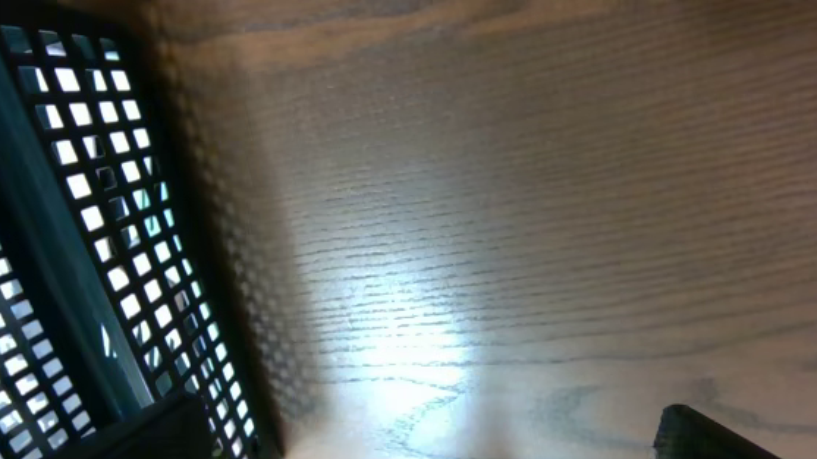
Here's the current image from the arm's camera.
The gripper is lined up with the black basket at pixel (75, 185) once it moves 127 millimetres to the left and 26 millimetres up.
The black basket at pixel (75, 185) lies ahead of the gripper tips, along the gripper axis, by 92 millimetres.
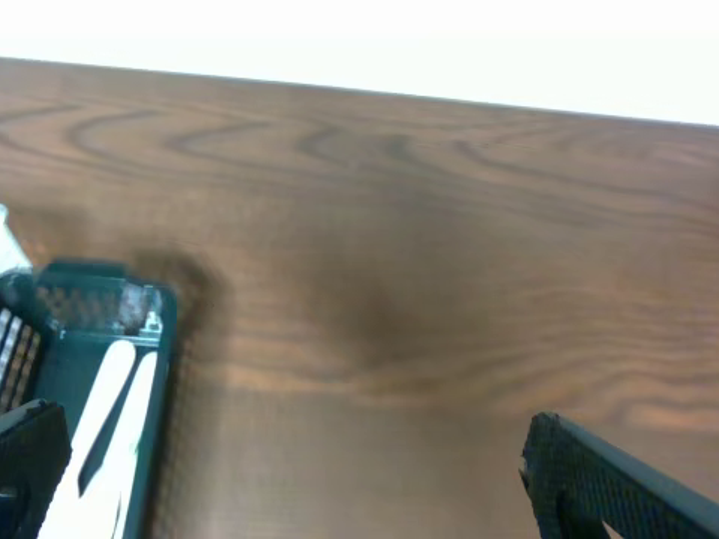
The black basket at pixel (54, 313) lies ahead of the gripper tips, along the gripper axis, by 248 millimetres.
